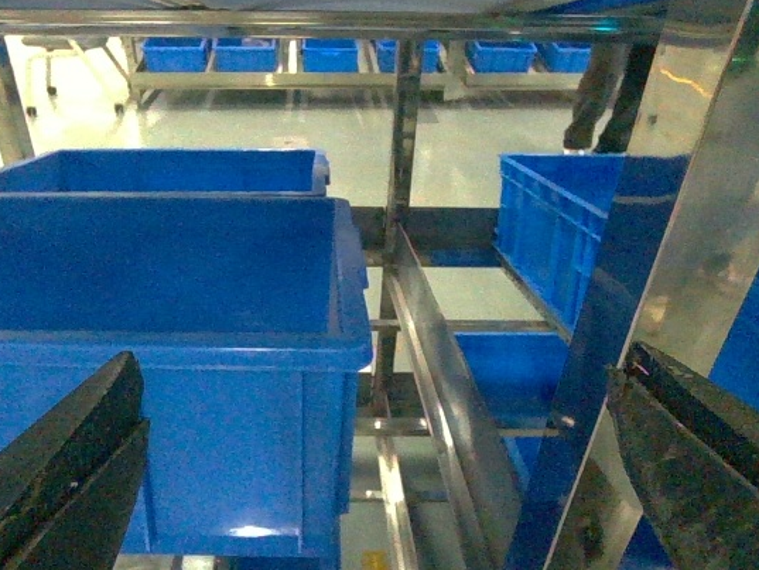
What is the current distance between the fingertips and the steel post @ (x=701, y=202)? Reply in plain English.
Straight-line range from the fingertips to the steel post @ (x=701, y=202): 14.3 centimeters.
